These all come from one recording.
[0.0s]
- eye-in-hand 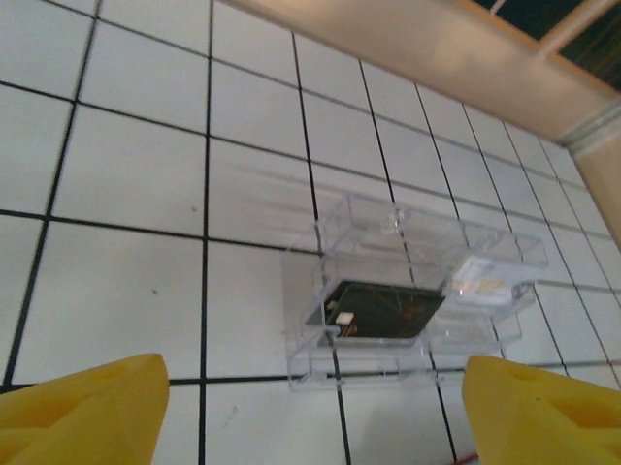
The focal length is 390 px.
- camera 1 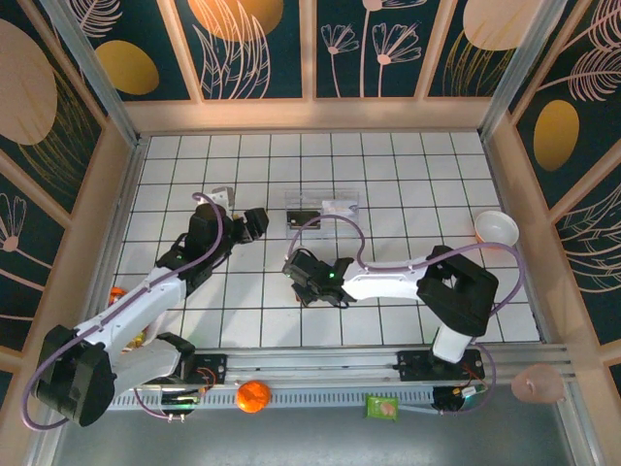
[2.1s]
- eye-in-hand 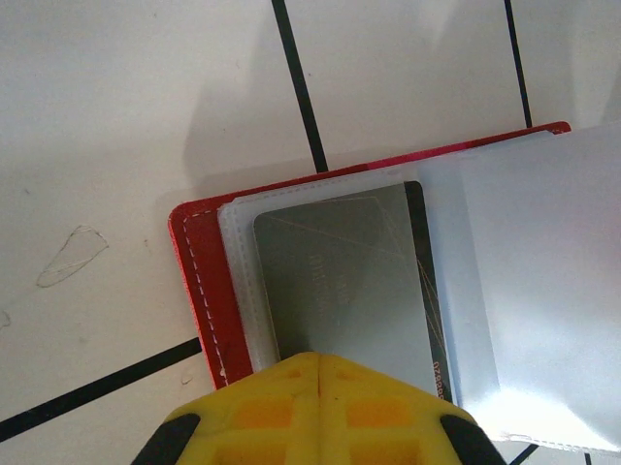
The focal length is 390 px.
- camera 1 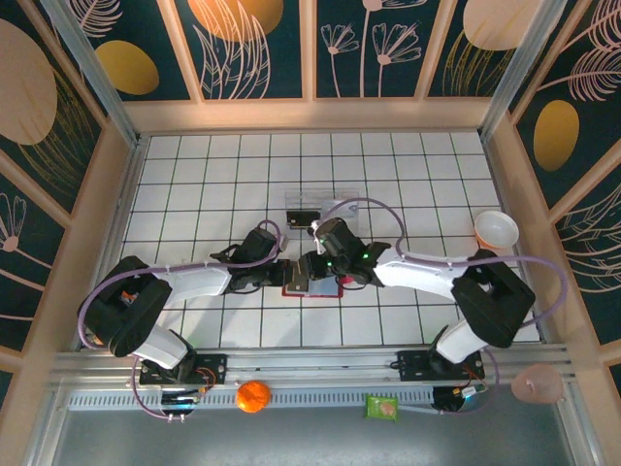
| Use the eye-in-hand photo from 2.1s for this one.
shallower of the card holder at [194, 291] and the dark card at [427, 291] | the card holder |
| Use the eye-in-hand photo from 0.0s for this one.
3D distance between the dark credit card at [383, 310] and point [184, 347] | 13.2 cm |
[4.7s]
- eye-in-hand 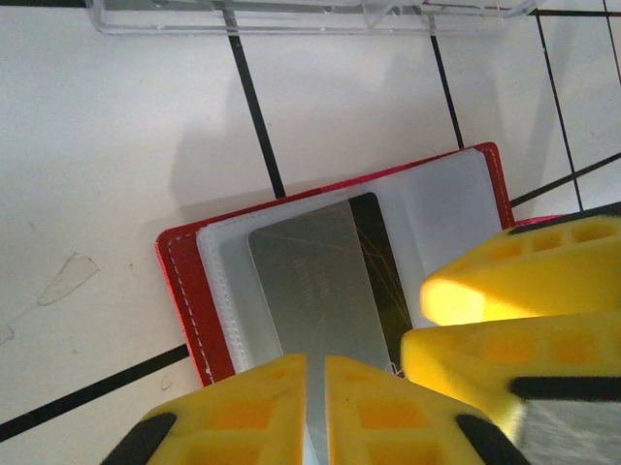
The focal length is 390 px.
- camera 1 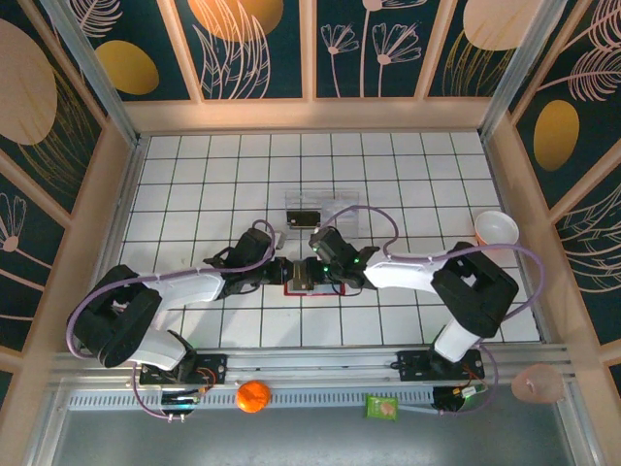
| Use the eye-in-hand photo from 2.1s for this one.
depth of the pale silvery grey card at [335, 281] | 9.8 cm |
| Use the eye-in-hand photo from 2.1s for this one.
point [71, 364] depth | 8.1 cm |
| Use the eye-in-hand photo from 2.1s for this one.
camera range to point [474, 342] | 11.9 cm |
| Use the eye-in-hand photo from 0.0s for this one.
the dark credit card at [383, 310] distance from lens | 25.8 cm |
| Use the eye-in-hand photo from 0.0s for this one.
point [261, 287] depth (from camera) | 28.7 cm |
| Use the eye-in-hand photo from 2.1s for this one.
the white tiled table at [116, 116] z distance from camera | 8.4 cm |
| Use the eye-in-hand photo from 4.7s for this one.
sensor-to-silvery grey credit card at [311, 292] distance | 11.8 cm |
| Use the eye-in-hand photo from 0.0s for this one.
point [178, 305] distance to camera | 25.2 cm |
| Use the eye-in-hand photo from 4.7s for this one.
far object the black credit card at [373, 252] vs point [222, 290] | the black credit card at [373, 252] |
